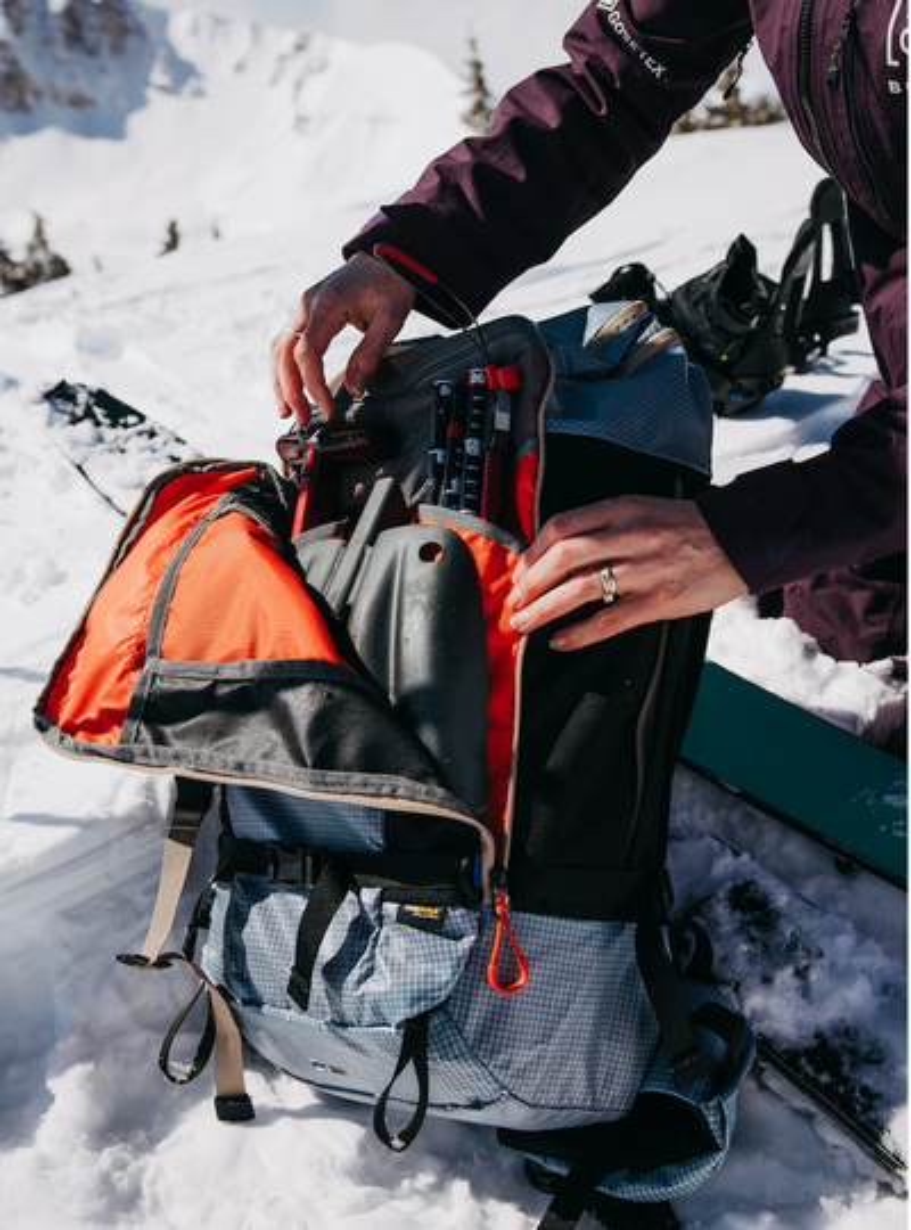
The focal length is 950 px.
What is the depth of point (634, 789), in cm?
69.3
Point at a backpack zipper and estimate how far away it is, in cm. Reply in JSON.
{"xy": [515, 757], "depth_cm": 66.7}
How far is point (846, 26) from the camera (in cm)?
61.5
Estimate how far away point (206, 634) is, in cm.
68.1
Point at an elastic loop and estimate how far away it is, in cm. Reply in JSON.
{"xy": [422, 1085], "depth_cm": 64.5}
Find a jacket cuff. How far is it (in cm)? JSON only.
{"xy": [429, 253], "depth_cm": 78.2}
